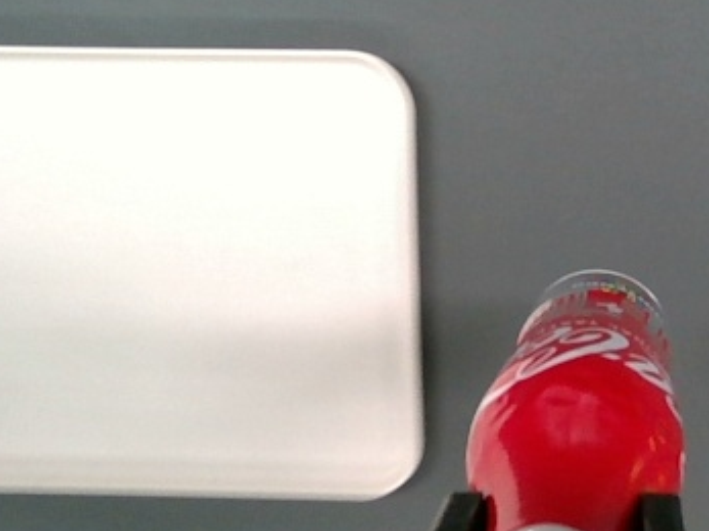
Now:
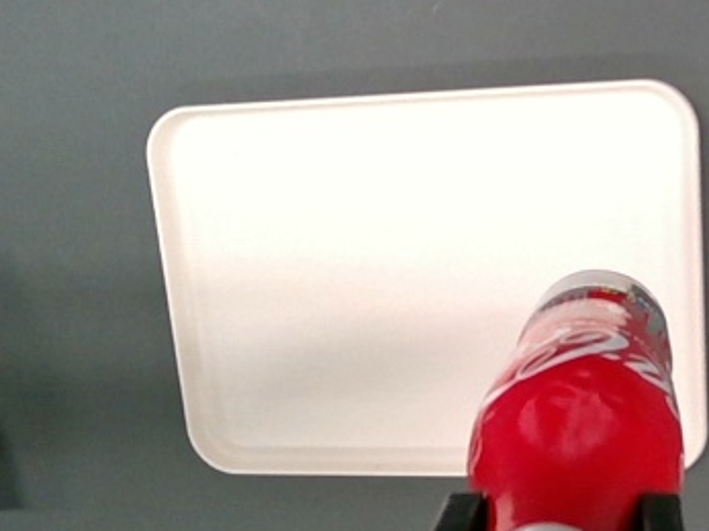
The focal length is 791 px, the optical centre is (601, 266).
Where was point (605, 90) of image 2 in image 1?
[312, 57]
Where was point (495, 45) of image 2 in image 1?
out of view
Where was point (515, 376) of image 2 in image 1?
moved
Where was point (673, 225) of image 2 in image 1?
[389, 217]
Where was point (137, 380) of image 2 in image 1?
out of view
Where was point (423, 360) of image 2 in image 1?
[96, 365]
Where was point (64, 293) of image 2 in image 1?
out of view
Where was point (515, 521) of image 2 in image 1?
moved
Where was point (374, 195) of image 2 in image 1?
[34, 165]
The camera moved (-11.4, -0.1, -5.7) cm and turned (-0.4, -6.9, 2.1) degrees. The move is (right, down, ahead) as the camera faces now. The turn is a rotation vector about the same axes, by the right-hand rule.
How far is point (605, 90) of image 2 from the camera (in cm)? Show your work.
Same point in image 1: (312, 57)
Lens distortion: small
With the camera's turn undone = (312, 57) rotated by (0.4, 6.9, -2.1) degrees = (408, 67)
Disparity in x = 408 - 605 = -197 px
Pixels from centre = 408 - 601 = -193 px
Depth = (focal length * move right - pixels from centre * move ahead) / disparity = (791 * (-11.4) - (-193) * (-5.7)) / (-197) = (-9017.4 - 1100.1) / (-197) = -10117.5 / (-197) = 51.4 cm
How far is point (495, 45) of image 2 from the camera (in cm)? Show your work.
Same point in image 1: out of view, so can't triangulate
Depth: about 51.7 cm
